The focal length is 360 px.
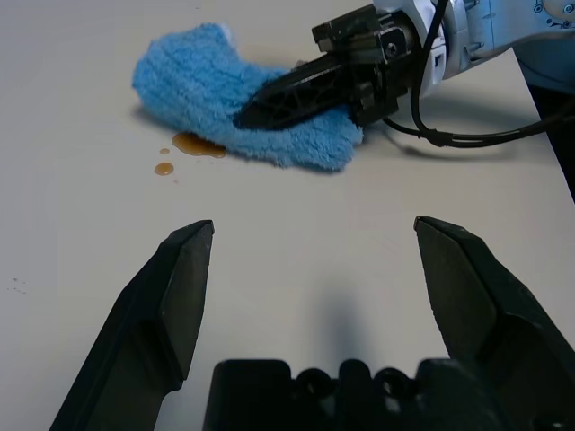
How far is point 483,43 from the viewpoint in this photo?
0.776 ft

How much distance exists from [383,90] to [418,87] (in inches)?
0.94

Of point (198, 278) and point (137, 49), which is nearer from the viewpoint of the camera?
point (198, 278)

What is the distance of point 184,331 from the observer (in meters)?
0.092

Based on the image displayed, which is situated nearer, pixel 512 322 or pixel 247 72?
pixel 512 322

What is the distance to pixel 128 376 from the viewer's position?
0.074 m

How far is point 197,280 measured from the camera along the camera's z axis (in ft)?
0.344

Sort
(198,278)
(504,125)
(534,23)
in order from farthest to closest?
(504,125)
(534,23)
(198,278)

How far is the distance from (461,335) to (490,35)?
0.746 ft

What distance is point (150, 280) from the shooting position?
0.285ft

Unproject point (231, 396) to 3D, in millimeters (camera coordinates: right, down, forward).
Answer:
(-9, 29, 56)

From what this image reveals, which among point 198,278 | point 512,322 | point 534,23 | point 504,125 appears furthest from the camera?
point 504,125

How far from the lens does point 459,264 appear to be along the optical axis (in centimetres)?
9.2

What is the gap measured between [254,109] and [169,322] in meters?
0.185

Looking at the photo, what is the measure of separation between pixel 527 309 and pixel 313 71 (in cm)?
19.8

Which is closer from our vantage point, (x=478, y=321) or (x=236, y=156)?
(x=478, y=321)

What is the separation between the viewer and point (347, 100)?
0.805 ft

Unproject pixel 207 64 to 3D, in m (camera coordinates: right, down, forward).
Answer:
(-0.056, -0.107, 0.248)

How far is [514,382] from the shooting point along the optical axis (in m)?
0.074

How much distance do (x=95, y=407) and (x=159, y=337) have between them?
0.020m

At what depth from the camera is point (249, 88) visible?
24.3 centimetres

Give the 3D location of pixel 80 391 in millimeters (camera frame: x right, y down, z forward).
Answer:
(-38, 32, 64)

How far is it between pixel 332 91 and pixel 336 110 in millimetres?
16
